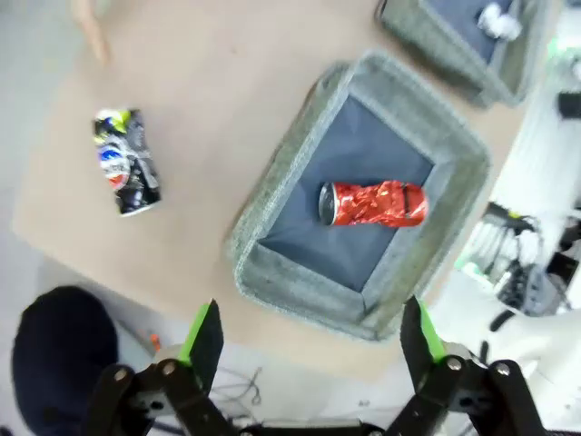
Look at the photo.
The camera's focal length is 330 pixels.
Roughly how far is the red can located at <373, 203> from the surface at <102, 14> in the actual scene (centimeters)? 39.3cm
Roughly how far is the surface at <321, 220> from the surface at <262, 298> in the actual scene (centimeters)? 11.5cm
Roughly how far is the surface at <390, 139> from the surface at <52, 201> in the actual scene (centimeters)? 42.8cm
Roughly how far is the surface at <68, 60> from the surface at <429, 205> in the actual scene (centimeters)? 126.7cm
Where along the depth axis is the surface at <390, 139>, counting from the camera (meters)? 0.393m
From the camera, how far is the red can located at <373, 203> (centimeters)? 36.6cm
